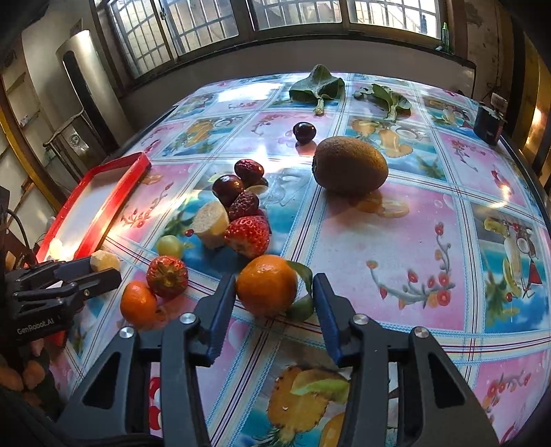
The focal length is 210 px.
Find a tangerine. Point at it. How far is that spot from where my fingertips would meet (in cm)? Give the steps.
Where the fingertips would meet: pixel (274, 284), depth ≈ 12.9 cm
Tangerine: pixel (267, 284), depth ≈ 10.3 cm
Forward = object depth − fingertip depth = 10.3 − 12.9 = -2.6 cm
Right of the fingertips ≈ -0.4 cm
Down from the fingertips ≈ -0.7 cm
Straight-line distance = √(forward² + right² + down²) = √((-2.6)² + (-0.4)² + (-0.7)²) = 2.7 cm
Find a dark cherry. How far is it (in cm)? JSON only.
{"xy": [305, 131], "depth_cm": 21.4}
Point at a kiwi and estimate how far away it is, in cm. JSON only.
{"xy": [347, 165], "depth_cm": 14.5}
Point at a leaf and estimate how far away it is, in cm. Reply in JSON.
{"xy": [320, 86], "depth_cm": 33.0}
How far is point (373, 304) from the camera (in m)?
0.11
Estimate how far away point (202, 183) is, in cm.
21.8
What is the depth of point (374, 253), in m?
0.13
